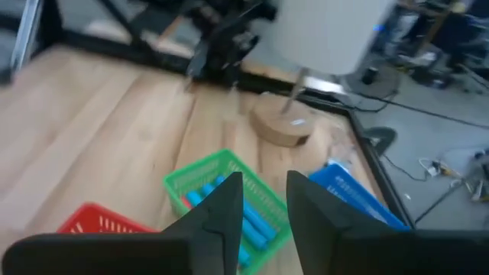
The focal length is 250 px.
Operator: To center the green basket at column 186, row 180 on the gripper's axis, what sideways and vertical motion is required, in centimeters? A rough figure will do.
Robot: 9 centimeters to the left; 11 centimeters down.
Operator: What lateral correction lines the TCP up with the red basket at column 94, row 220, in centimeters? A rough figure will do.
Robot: 17 centimeters to the left.
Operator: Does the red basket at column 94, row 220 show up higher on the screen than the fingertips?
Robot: No.
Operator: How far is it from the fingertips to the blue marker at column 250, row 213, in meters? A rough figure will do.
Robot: 0.25 meters.
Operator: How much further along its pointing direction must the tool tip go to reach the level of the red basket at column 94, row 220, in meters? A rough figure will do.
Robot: 0.12 meters.
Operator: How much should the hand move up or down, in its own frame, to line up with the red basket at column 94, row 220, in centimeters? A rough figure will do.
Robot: 12 centimeters down.
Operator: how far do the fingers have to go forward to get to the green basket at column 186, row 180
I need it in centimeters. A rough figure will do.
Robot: 20 centimeters.
